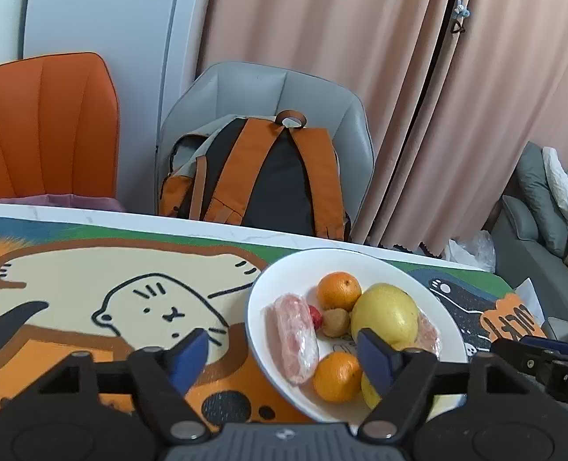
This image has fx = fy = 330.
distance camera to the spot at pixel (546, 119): 58.8 inches
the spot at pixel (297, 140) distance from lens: 26.5 inches
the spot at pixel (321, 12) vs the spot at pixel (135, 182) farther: the spot at pixel (321, 12)
